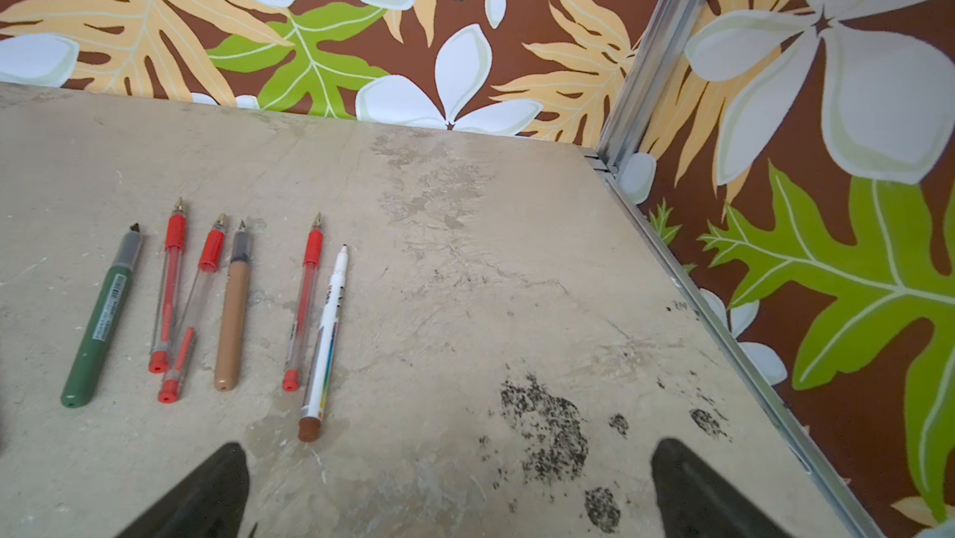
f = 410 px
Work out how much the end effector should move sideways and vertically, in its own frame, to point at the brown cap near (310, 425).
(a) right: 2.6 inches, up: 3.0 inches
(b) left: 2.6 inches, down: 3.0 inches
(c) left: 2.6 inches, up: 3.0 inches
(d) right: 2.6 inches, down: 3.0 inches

b

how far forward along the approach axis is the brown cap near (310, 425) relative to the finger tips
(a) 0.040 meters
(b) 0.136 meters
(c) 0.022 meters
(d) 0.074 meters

d

